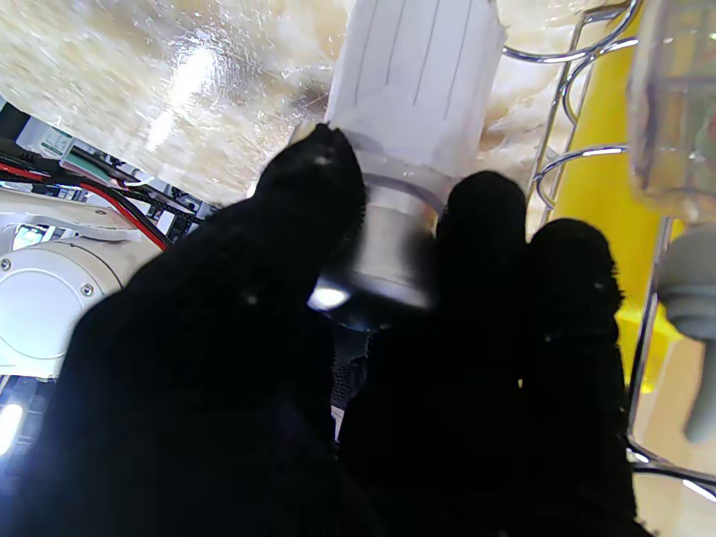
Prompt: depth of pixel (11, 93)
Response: ~59.2 cm

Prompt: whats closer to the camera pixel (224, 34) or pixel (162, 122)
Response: Pixel (224, 34)

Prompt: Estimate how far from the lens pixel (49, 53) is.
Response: ~40.3 cm

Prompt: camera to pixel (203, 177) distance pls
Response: ~61.2 cm

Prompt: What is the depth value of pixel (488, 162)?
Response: ~28.7 cm

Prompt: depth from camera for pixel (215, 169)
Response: ~55.7 cm

